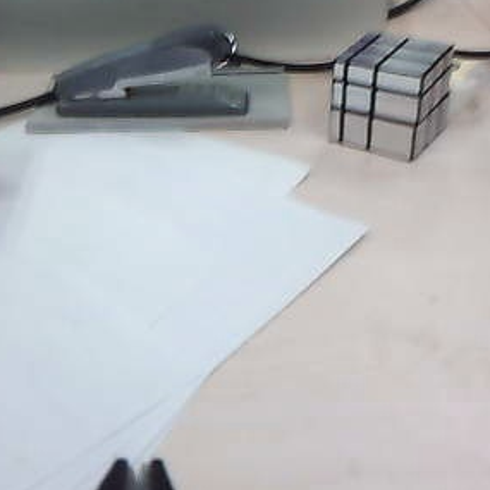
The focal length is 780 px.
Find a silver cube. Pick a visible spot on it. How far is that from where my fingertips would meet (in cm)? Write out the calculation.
Where the fingertips would meet: pixel (136, 470), depth ≈ 9.6 cm
Silver cube: pixel (392, 93), depth ≈ 46.4 cm
Ahead = object depth - fingertip depth = 46.4 - 9.6 = 36.8 cm
Right of the fingertips ≈ 11.8 cm
Down from the fingertips ≈ -8.0 cm
Total distance = √(ahead² + right² + down²) = √(36.8² + 11.8² + (-8.0)²) = 39.5 cm
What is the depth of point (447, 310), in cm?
35.6
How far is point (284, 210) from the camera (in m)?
0.435
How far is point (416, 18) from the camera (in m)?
0.702
